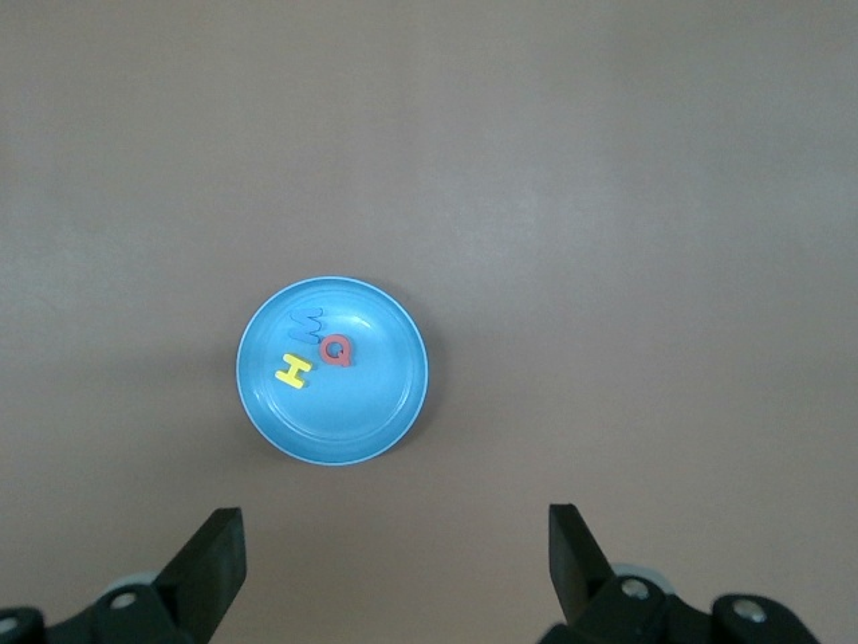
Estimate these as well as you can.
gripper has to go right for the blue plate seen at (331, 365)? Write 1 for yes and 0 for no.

0

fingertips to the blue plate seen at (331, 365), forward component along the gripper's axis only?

387mm forward.

